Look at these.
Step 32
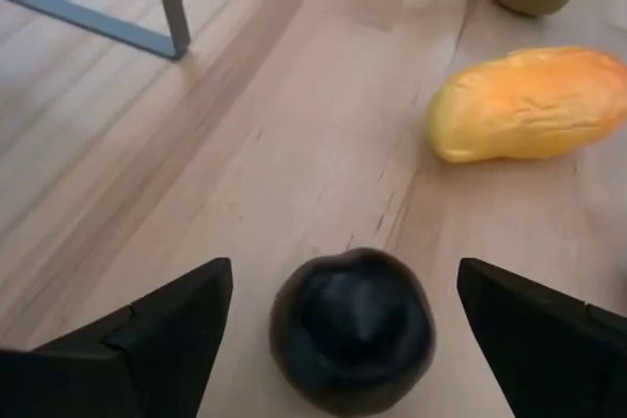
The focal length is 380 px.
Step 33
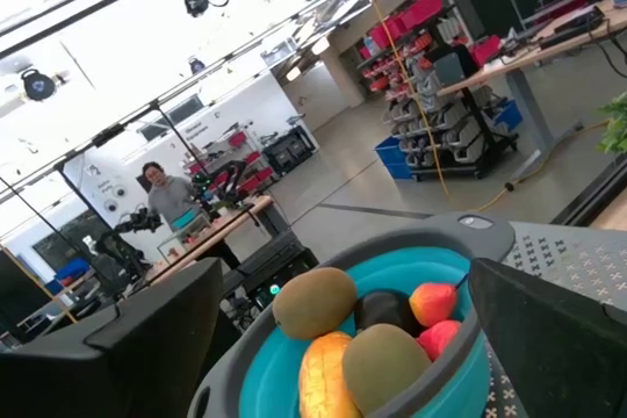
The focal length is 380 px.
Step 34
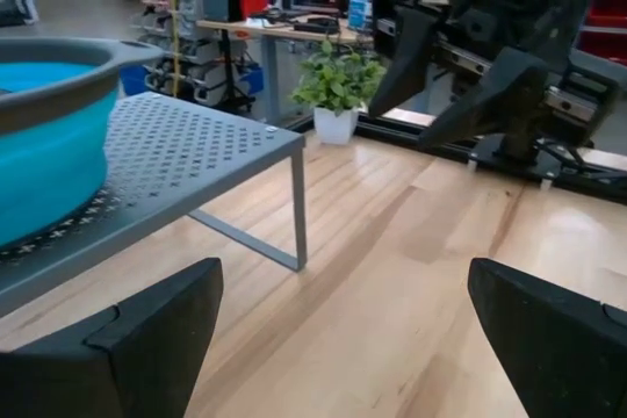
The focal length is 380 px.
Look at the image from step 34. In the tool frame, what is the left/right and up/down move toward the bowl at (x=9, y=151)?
left 0.138 metres, up 0.026 metres
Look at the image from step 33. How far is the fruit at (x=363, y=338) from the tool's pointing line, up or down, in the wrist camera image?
down 0.094 metres
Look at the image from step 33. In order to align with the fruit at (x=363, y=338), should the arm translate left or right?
right
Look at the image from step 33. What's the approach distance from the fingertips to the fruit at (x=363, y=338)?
0.092 metres
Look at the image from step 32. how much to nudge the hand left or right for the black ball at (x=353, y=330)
right 0.002 metres
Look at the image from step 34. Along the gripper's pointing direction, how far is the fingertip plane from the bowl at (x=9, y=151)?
0.058 metres
